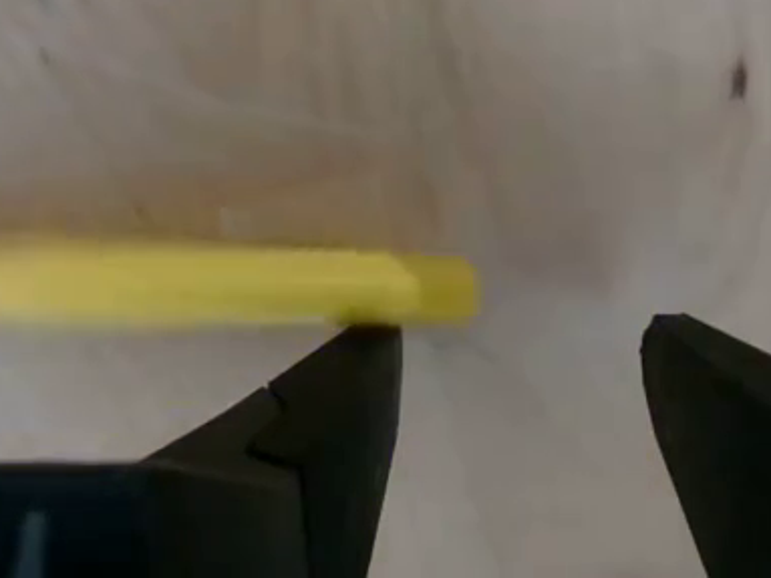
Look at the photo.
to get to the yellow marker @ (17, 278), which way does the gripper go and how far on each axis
7.4 cm to the left; 1.5 cm up; 1.2 cm back
